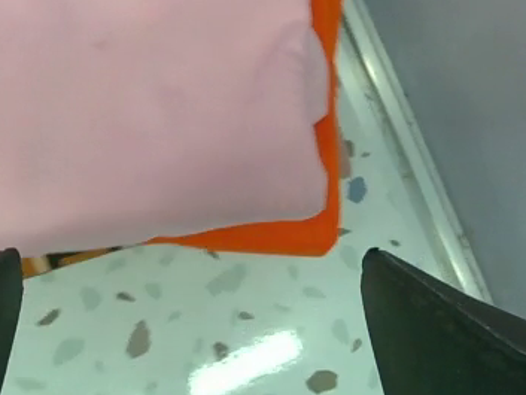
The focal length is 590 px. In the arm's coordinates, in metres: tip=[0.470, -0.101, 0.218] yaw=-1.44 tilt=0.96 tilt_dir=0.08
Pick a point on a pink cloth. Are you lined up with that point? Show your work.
Pink cloth: at (45, 40)
Going straight down, the gripper lands at: (170, 254)
Gap right in the picture ≈ -0.053 m
Gap up in the picture ≈ 0.087 m
Picture right, in the arm's axes = (cos(yaw), sin(yaw)) = (cos(-1.44), sin(-1.44)) = (0.130, -0.991)
Picture up, in the arm's axes = (-sin(yaw), cos(yaw)) = (0.991, 0.130)
Move = gap right × picture right + gap up × picture up = -0.053 × (0.130, -0.991) + 0.087 × (0.991, 0.130) = (0.079, 0.064) m
Target = tip + move = (0.470, -0.101) + (0.079, 0.064) = (0.549, -0.037) m
Distance to move = √(0.079² + 0.064²) = 0.102 m
Lined up (within 0.02 m)? 0.102 ≥ 0.02, so no
